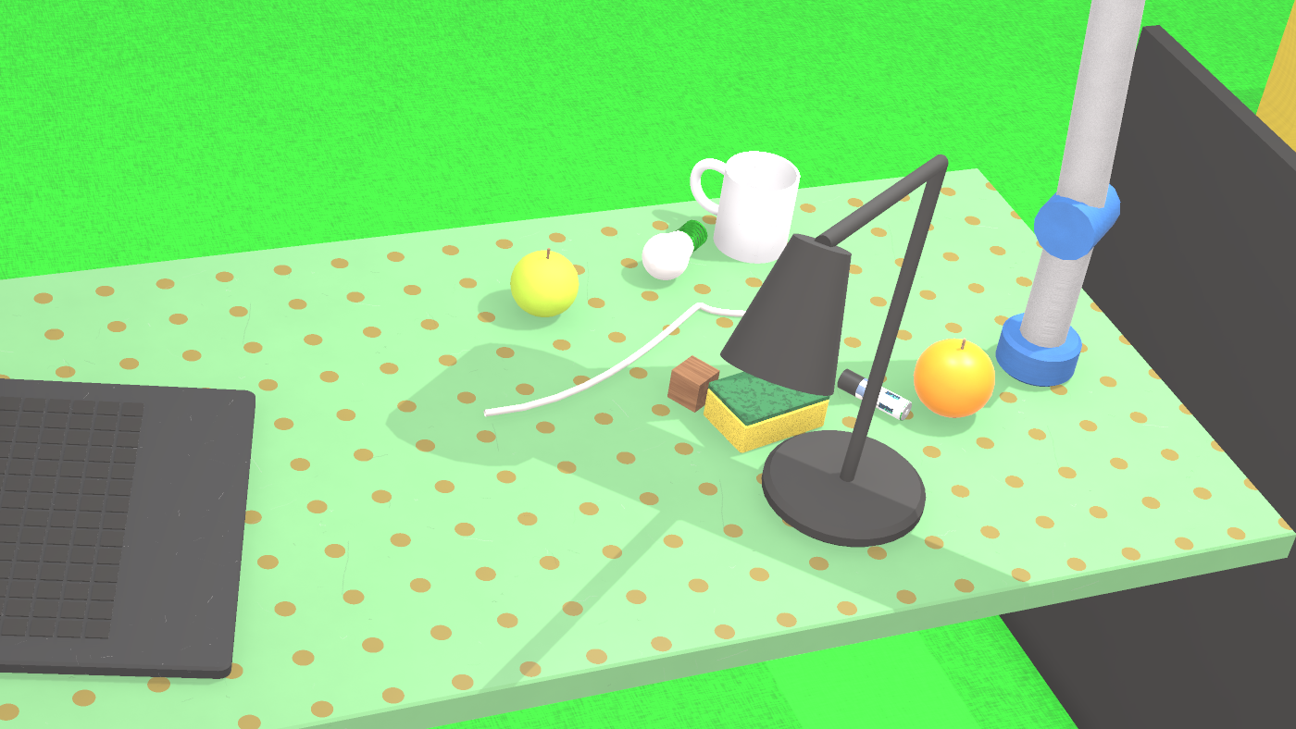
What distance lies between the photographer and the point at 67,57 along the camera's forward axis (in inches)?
133.17

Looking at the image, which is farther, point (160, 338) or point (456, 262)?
point (456, 262)

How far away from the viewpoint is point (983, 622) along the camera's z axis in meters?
2.645

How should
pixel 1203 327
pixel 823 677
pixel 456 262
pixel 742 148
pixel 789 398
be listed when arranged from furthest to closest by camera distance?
pixel 742 148 → pixel 823 677 → pixel 1203 327 → pixel 456 262 → pixel 789 398

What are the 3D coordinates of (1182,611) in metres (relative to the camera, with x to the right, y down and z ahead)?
(0.551, 0.254, 2.303)

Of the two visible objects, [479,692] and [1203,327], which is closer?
[479,692]

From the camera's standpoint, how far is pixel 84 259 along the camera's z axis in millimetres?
2986

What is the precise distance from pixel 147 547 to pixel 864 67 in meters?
2.235

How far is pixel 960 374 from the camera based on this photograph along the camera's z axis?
1.877 m

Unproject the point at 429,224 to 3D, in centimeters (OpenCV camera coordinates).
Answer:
(-30.9, -19.8, 315.4)

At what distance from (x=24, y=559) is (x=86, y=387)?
8.07 inches

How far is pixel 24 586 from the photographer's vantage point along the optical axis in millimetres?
1601

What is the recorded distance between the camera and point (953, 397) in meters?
1.880

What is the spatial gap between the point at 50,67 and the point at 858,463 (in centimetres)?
194.2

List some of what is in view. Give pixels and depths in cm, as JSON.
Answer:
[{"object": "mug", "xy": [751, 204], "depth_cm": 202.8}, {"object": "block", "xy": [691, 383], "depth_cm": 186.6}]

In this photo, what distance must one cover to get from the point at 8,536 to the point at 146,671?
0.555 ft

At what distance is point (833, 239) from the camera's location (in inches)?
56.99

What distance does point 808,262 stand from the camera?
1.425 meters
